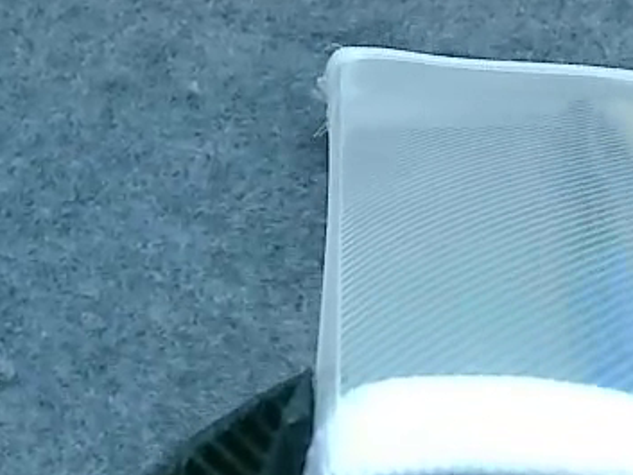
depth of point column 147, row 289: 29.3 cm
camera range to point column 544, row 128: 26.4 cm
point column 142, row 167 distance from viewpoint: 30.4 cm
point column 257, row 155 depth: 29.7 cm
